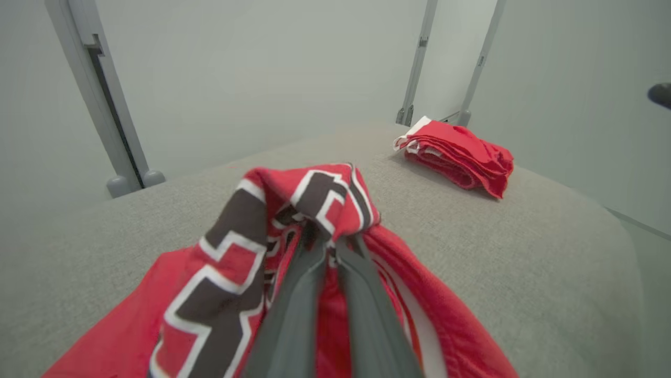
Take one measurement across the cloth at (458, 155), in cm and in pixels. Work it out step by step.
True span ≈ 14.2 cm
Edges: (409, 130), (507, 180)
Span in pixels = √((507 - 409)² + (180 - 130)²) = 110 px
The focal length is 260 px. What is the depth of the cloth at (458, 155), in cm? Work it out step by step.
Depth = focal length × true span / span in pixels = 260 × 14.2 / 110 = 33.6 cm
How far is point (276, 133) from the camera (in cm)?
77.5
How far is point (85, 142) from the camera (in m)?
0.474
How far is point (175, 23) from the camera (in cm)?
47.1
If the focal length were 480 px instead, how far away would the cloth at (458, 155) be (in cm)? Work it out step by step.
Depth = focal length × true span / span in pixels = 480 × 14.2 / 110 = 62.0 cm
